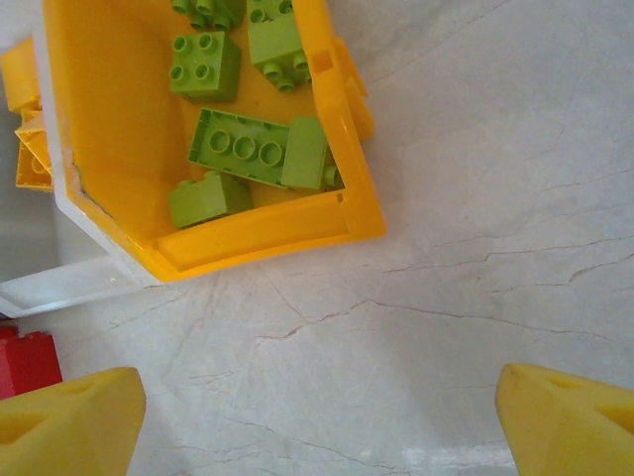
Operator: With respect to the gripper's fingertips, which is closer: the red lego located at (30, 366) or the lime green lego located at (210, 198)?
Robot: lime green lego
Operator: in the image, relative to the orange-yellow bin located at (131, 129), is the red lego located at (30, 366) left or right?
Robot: left
